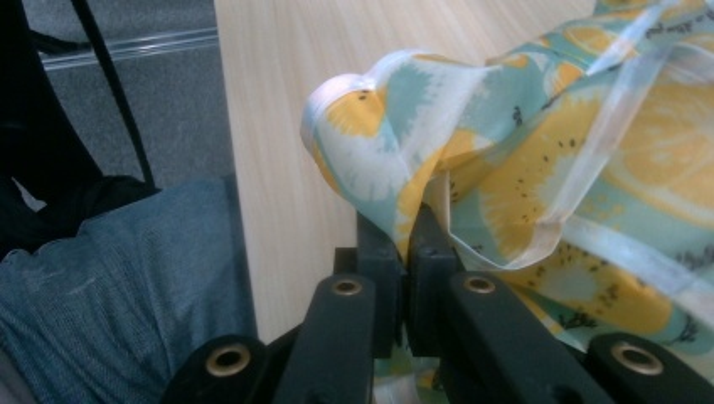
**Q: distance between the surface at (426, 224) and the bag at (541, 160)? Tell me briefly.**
Approximately 4.0 centimetres.

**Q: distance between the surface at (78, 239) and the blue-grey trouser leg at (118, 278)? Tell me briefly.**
Approximately 6.3 centimetres.

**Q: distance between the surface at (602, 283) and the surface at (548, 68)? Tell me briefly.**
Approximately 6.3 centimetres.

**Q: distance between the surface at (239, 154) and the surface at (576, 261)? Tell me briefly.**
Approximately 21.3 centimetres.

